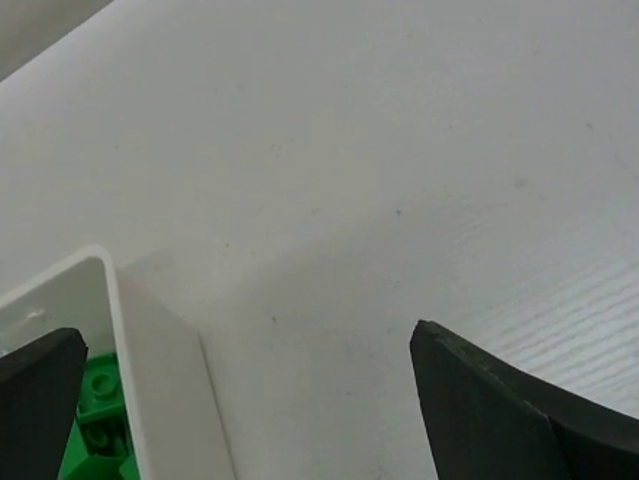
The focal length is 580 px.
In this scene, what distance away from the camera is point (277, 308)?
0.31 meters

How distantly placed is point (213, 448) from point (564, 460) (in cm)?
21.4

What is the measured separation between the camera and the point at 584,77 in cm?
30.2

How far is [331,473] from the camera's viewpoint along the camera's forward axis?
0.26 m

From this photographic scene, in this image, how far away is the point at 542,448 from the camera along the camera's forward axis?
0.08 meters

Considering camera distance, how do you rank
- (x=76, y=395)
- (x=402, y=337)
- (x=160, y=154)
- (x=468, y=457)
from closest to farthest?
(x=468, y=457)
(x=76, y=395)
(x=402, y=337)
(x=160, y=154)

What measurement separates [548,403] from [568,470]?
1.9 cm

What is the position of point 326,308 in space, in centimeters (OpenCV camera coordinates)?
(0.3, 3.6, 29.8)

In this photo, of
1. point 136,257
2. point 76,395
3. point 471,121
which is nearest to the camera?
point 76,395

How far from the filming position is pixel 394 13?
1.203 feet

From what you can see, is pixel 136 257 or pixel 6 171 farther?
pixel 6 171

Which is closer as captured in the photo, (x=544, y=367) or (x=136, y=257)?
(x=544, y=367)

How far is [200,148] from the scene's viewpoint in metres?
0.38

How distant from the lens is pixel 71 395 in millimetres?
135

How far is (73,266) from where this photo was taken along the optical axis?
247 mm

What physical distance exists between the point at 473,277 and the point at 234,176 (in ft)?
0.53

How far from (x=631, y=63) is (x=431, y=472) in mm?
219

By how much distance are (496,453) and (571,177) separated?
215mm

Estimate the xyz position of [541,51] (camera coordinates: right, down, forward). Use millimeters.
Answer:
(117, -99, 318)

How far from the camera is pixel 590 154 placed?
284mm

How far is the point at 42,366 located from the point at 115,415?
0.17 m

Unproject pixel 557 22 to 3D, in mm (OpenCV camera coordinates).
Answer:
(126, -116, 321)

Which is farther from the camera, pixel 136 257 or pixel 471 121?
pixel 136 257
